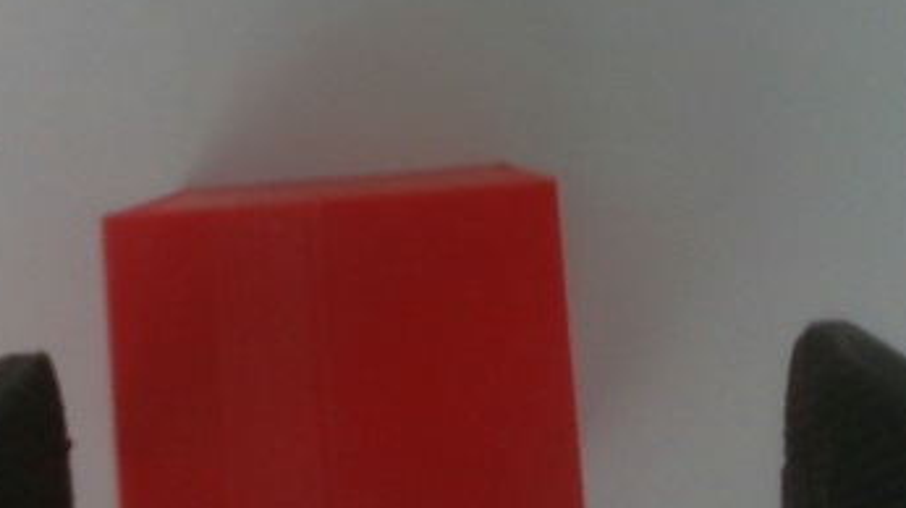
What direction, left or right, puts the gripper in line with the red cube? The answer is left.
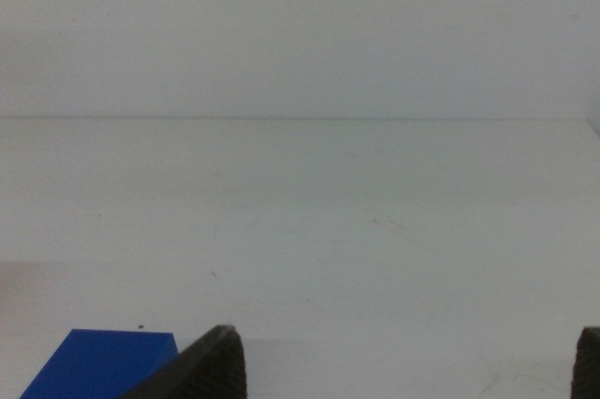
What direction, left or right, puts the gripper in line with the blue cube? The answer is left.
